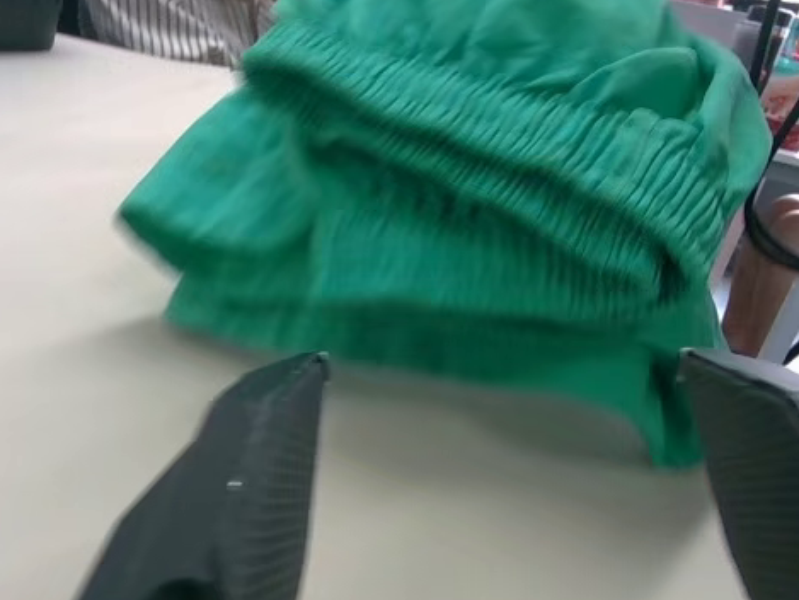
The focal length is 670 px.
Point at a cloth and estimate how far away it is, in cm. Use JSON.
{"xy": [477, 166], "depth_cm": 18.5}
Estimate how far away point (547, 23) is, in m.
0.198
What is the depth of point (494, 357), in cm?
21.2
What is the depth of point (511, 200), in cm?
18.0
